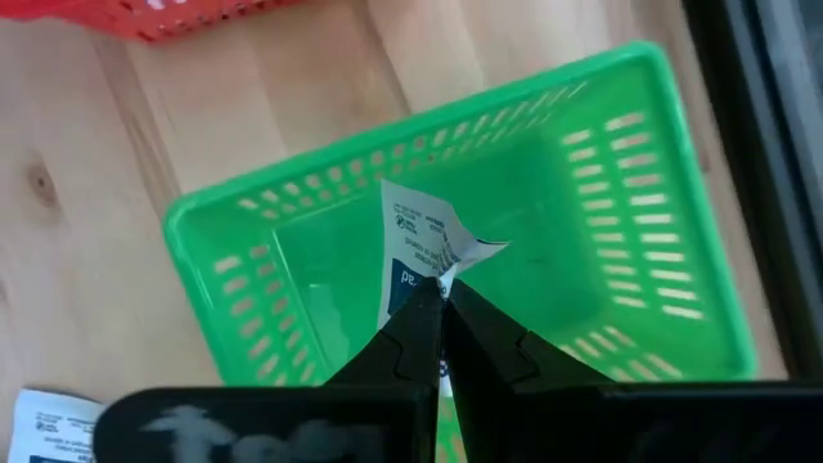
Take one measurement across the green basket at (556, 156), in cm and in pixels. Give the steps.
Actual size ~ 15.4 cm
Edge pixels: (213, 352), (709, 205)
Size in the image = sqrt((709 - 213)**2 + (352 - 205)**2) = 517 px
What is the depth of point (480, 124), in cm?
13.4
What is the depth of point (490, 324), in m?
0.078
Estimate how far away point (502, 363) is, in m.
0.064
